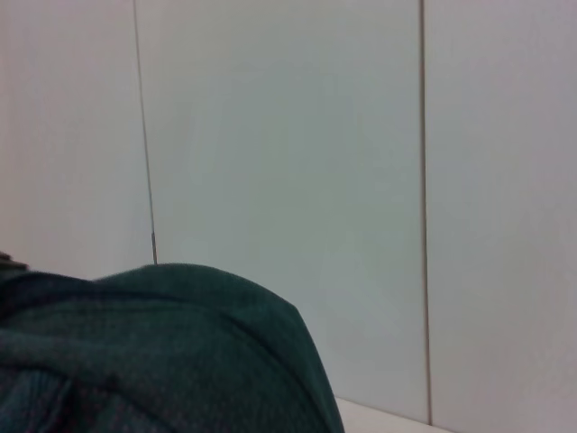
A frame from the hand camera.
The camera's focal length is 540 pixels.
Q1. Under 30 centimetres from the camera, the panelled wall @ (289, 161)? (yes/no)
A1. no

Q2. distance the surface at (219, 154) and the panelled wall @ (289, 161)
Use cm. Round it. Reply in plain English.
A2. From the surface at (219, 154) to the panelled wall @ (289, 161) it is 10 centimetres.

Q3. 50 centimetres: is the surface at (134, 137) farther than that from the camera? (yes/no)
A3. yes

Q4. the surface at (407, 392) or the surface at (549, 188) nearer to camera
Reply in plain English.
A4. Of the surface at (407, 392) and the surface at (549, 188), the lower depth value goes to the surface at (549, 188).

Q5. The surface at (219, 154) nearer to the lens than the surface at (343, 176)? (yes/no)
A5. no

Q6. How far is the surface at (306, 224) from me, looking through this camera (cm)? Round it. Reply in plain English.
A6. The camera is separated from the surface at (306, 224) by 51 centimetres.

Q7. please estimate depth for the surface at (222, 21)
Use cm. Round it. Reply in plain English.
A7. The scene depth at the surface at (222, 21) is 53 centimetres.

